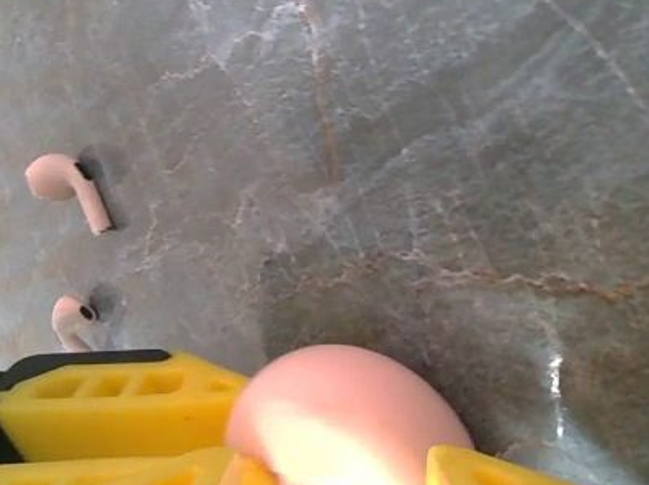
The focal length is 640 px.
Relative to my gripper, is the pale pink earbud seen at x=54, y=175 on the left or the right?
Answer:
Left
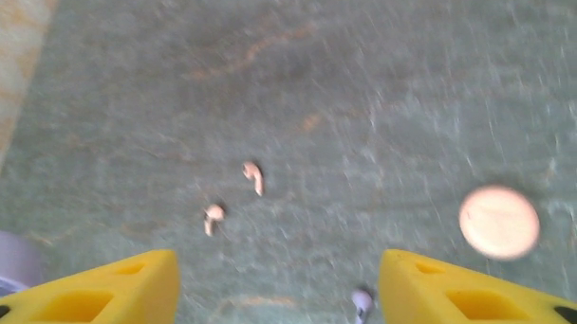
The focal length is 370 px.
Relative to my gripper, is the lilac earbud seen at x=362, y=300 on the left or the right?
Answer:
Right
